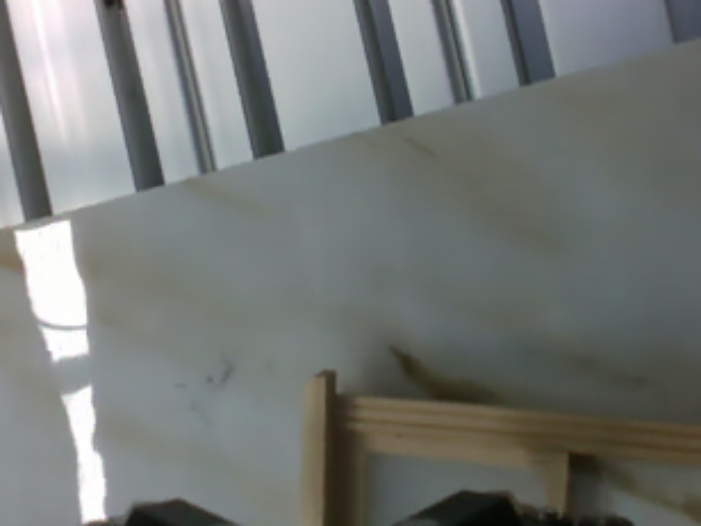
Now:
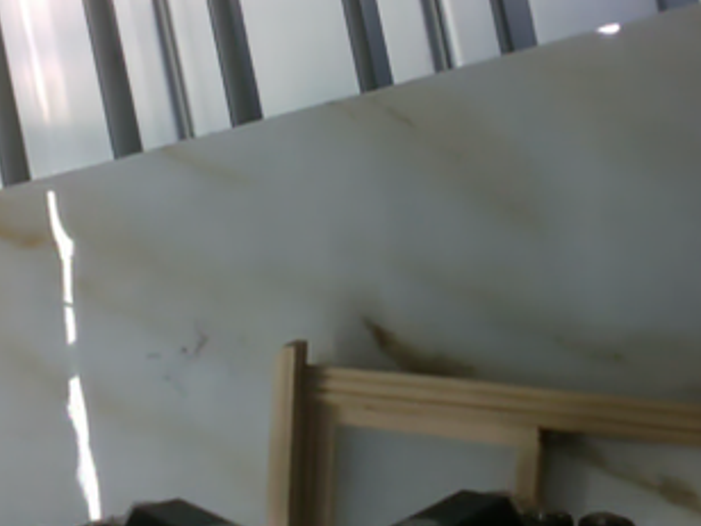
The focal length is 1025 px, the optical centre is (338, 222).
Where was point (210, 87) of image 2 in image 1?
[230, 120]
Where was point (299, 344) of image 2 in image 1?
[328, 375]
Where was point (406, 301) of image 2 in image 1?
[430, 328]
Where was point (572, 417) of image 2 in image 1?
[600, 442]
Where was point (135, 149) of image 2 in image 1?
[157, 182]
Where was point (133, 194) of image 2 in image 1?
[154, 226]
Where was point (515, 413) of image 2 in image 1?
[543, 438]
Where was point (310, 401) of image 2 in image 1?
[341, 430]
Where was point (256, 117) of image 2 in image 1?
[277, 149]
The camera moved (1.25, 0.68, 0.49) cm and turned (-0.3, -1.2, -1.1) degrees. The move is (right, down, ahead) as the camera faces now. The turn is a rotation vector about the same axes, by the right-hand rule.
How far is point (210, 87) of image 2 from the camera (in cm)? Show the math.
Match in image 1: (230, 120)
Lens distortion: small
Corrected for the turn = (230, 120) rotated by (0.3, 1.2, 1.1) degrees = (254, 113)
Shift in x = 254 - 210 = 44 px
Pixels from centre = 254 - 338 = -84 px
Depth = (focal length * move right - pixels from centre * move ahead) / shift = (1025 * 1.25 - (-84) * 0.49) / 44 = (1281.25 - (-41.16)) / 44 = 1322.41 / 44 = 30.1 cm
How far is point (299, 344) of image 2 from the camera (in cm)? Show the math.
Match in image 1: (328, 375)
Lens distortion: small
Corrected for the turn = (328, 375) rotated by (0.3, 1.2, 1.1) degrees = (347, 370)
Shift in x = 347 - 299 = 48 px
Pixels from centre = 347 - 338 = 9 px
Depth = (focal length * move right - pixels from centre * move ahead) / shift = (1025 * 1.25 - 9 * 0.49) / 48 = (1281.25 - 4.41) / 48 = 1276.84 / 48 = 26.6 cm
